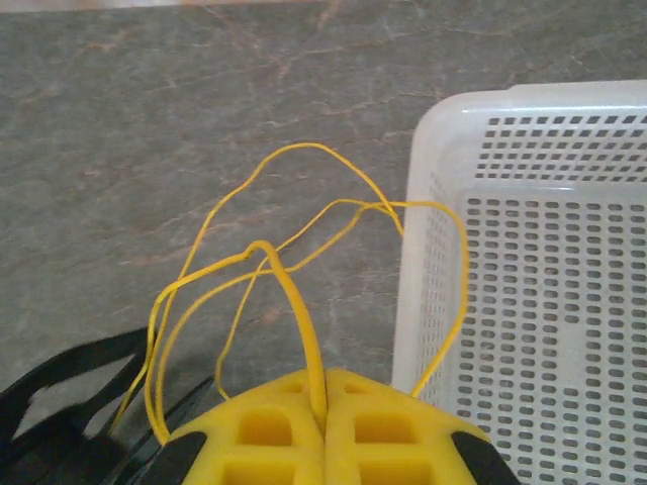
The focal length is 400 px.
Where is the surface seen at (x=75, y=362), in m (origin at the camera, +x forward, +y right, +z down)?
(0.265, -0.171, 0.083)

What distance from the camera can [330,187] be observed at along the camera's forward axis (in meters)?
0.39

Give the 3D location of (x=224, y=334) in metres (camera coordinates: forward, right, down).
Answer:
(0.392, -0.102, 0.095)

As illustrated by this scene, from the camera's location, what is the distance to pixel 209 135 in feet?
1.42

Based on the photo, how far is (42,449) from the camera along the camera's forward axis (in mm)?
243

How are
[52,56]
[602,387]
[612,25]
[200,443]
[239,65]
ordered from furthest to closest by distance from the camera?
[52,56]
[239,65]
[612,25]
[602,387]
[200,443]

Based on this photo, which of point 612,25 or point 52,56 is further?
point 52,56

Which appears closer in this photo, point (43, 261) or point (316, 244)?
point (316, 244)

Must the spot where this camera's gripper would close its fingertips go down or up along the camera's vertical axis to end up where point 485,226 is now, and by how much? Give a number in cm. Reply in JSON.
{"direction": "up", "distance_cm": 4.6}

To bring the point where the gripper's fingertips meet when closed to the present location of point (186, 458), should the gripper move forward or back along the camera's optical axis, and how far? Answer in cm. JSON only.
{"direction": "back", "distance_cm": 3.6}

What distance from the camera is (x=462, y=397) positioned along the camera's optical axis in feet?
1.08

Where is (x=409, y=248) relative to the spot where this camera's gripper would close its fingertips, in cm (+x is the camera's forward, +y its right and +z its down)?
(16.6, 5.4, -2.9)

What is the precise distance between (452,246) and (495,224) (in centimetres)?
4.4

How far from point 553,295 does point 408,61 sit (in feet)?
0.85

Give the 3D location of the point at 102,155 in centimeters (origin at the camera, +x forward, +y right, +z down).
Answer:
(46.4, -26.6, -10.0)

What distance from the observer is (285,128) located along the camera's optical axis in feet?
1.36

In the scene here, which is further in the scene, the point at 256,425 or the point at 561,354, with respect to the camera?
the point at 561,354

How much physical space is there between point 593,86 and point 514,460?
28.0 centimetres

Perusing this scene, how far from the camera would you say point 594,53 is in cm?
35.5

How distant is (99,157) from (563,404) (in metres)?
0.53

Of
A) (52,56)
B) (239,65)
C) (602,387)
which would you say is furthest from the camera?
(52,56)

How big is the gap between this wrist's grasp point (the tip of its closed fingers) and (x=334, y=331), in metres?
0.28

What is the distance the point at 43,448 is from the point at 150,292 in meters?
0.19

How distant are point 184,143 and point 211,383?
25.7 cm

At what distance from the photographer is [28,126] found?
0.50 meters

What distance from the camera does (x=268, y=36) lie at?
1.435 feet

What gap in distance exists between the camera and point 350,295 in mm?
369
